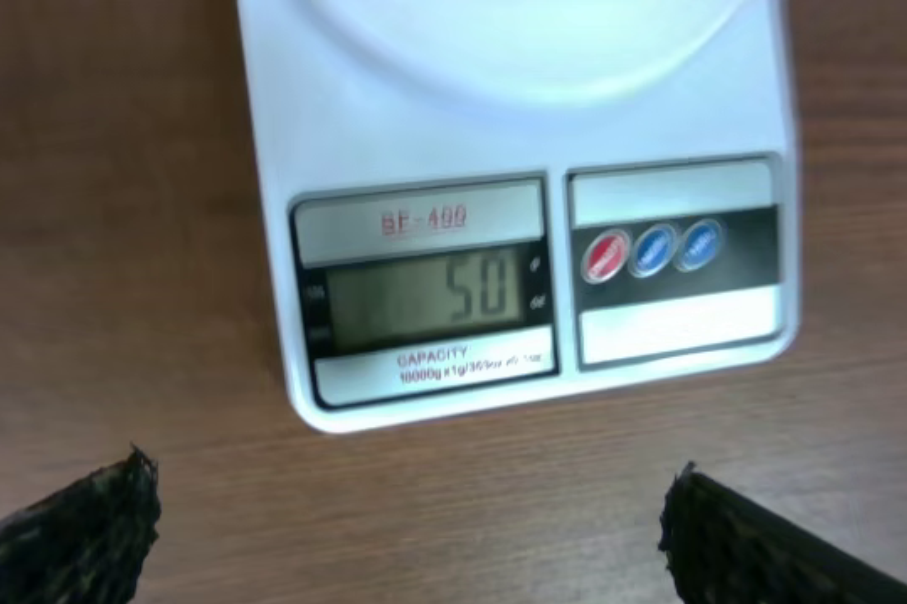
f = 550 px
- range to the grey display located at (450, 293): 5.7 inches
- offset from gripper axis to the grey display located at (450, 293): 0.3 inches right / 0.4 inches up
- the scale located at (529, 152) forward distance from tips along the approach axis: 3.0 inches
- finger alignment to the scale located at (529, 152): 1.2 inches right / 1.8 inches up
